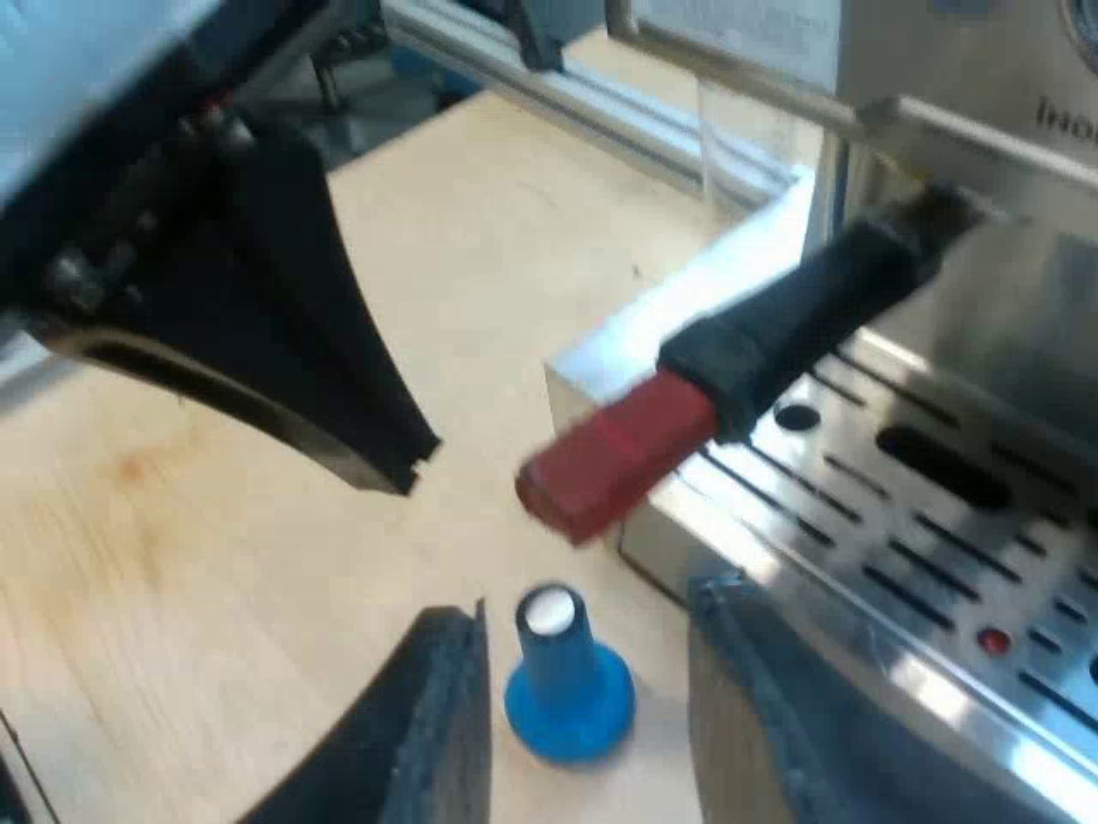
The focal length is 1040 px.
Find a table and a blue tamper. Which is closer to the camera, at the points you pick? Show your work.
Table: at (155, 567), depth ≈ 48.1 cm
Blue tamper: at (565, 677), depth ≈ 37.0 cm
Compare the depths: 37.0 < 48.1
Closer to the camera: blue tamper
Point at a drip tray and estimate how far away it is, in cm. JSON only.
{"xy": [925, 533], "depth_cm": 38.2}
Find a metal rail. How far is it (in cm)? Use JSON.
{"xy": [565, 86], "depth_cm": 67.6}
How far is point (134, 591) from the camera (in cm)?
47.4
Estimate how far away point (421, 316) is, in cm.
58.3
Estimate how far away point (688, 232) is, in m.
0.606
